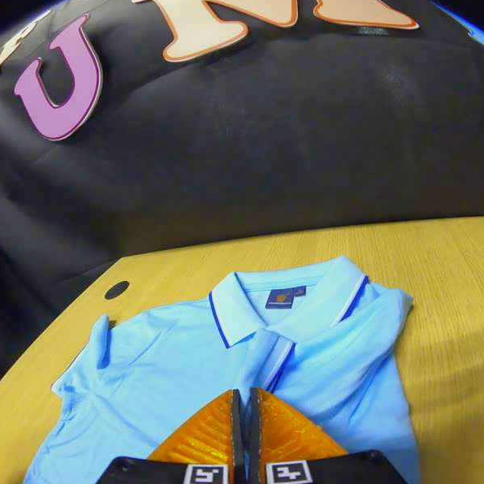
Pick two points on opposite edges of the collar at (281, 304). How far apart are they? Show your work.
True size: about 14.9 cm
Edges: (213, 314), (357, 294)
Apparent size = sqrt((357 - 213)^2 + (314 - 294)^2) = 145 px
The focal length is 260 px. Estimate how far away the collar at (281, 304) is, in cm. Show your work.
Distance from the camera = focal length * true size / apparent size = 260 * 14.9 / 145 = 26.7 cm
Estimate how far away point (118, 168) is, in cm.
35.4
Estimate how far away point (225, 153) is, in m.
0.314
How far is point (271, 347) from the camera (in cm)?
18.9
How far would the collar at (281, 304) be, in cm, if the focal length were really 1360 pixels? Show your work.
Distance from the camera = focal length * true size / apparent size = 1360 * 14.9 / 145 = 139.8 cm
